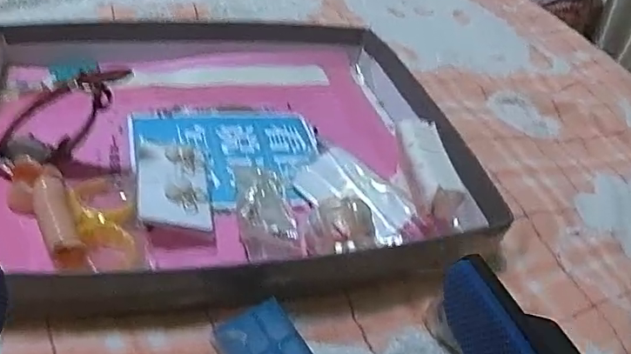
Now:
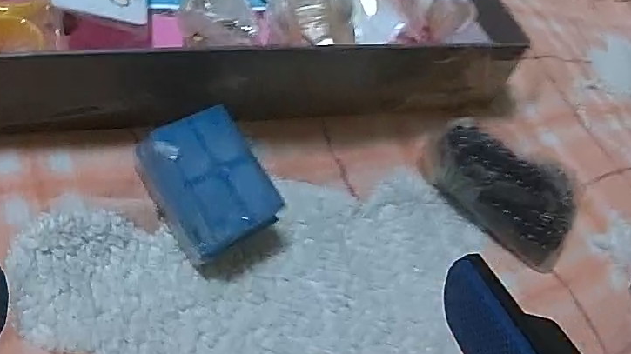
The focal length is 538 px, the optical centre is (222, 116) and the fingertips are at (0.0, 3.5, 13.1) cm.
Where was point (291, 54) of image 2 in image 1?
[324, 259]
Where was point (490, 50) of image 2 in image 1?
[481, 231]
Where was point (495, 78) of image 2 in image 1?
[487, 245]
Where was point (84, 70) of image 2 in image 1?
[171, 276]
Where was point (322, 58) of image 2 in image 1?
[348, 258]
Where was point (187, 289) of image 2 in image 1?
out of view
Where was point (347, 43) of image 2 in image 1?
[367, 245]
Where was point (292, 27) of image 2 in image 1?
[324, 234]
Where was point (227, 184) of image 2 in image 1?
out of view
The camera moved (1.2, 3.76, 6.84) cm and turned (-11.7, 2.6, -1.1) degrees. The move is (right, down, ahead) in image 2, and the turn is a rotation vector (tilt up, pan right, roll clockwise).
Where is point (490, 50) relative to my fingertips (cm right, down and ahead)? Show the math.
In image 1: (481, 231)
Lens distortion: too large to triangulate
Estimated depth ≈ 20.7 cm
Right of the camera ≈ 11.4 cm
Down from the camera ≈ -2.8 cm
From the fingertips = (right, down, depth) - fingertips = (11.4, -2.8, 20.7) - (0.0, 3.5, 13.1) = (11.4, -6.3, 7.6) cm
Is that point where the fingertips would close? no
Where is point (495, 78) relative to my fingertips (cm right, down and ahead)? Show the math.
In image 1: (487, 245)
Lens distortion: too large to triangulate
Estimated depth ≈ 22.5 cm
Right of the camera ≈ 12.6 cm
Down from the camera ≈ -1.8 cm
From the fingertips = (right, down, depth) - fingertips = (12.6, -1.8, 22.5) - (0.0, 3.5, 13.1) = (12.6, -5.3, 9.4) cm
Is that point where the fingertips would close? no
